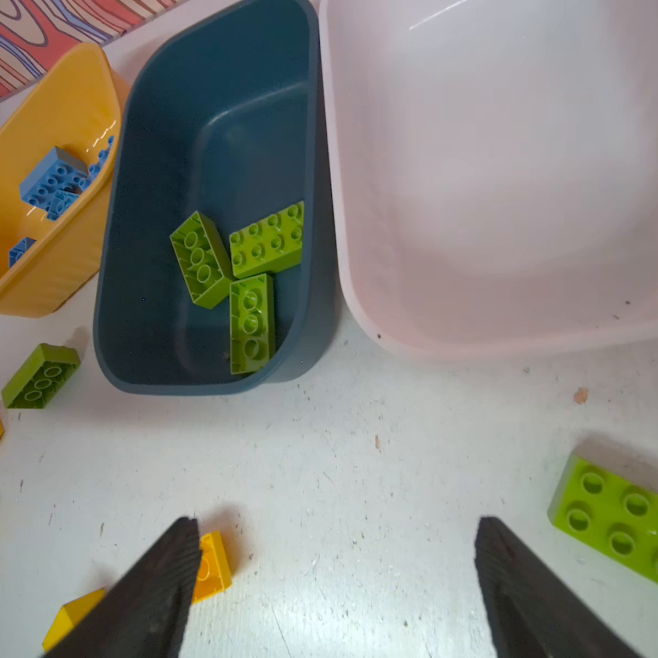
**Suppose the large green lego @ 197,245 gets bumped rightward in the photo. Does that move it toward the centre?**
yes

**Gust hitting the yellow tub @ 69,115 on its centre-facing side: would it move right or left in the photo?**
left

